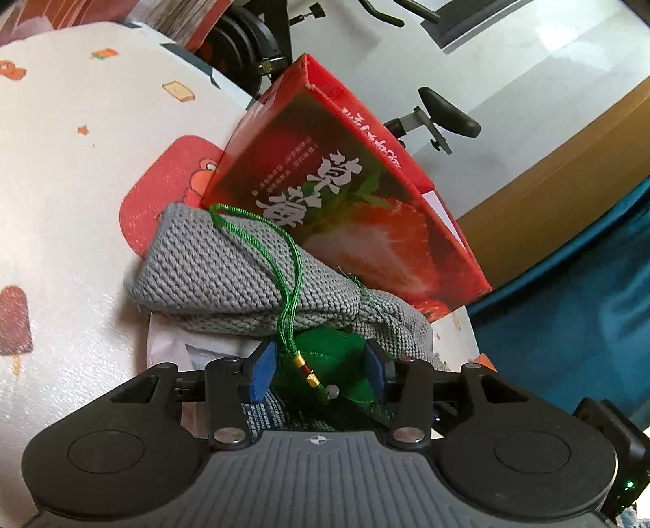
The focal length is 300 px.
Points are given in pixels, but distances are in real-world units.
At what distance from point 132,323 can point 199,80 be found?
377mm

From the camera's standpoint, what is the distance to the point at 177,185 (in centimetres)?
22.2

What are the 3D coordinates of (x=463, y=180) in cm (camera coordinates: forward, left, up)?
(91.6, -48.6, 31.7)

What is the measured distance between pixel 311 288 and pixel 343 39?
3.855ft

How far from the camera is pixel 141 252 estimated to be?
16.9cm

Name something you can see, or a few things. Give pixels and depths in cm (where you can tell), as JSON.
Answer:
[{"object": "thin cord", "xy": [291, 260]}, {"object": "red strawberry box", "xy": [345, 195], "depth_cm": 22.7}, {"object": "grey knitted cloth", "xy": [228, 264], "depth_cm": 12.9}, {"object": "worktop", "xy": [61, 183]}]

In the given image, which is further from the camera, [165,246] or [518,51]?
[518,51]

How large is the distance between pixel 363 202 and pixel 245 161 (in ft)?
0.313

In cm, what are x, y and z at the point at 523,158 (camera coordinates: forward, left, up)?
(73.4, -62.9, 35.9)

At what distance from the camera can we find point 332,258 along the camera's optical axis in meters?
0.277

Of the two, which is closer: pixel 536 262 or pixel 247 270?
pixel 247 270

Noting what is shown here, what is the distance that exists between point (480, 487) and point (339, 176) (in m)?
0.208

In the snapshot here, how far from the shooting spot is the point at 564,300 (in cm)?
53.5

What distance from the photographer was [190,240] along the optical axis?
0.122 metres

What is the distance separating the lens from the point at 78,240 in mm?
135

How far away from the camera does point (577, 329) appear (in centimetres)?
47.8

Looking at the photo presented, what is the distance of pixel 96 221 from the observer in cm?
15.0

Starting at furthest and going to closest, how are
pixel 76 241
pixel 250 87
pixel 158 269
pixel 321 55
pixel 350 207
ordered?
pixel 321 55 > pixel 250 87 > pixel 350 207 > pixel 76 241 > pixel 158 269
